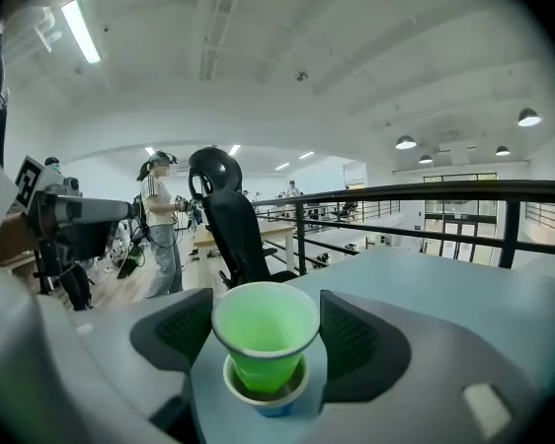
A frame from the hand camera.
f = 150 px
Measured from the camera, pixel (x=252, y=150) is 480 centimetres away.
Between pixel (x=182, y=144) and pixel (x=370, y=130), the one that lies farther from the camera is pixel (x=370, y=130).
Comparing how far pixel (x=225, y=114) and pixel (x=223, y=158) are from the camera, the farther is pixel (x=225, y=114).
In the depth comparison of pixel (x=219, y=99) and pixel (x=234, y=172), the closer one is pixel (x=234, y=172).
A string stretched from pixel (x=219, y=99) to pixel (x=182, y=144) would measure 108 centimetres.
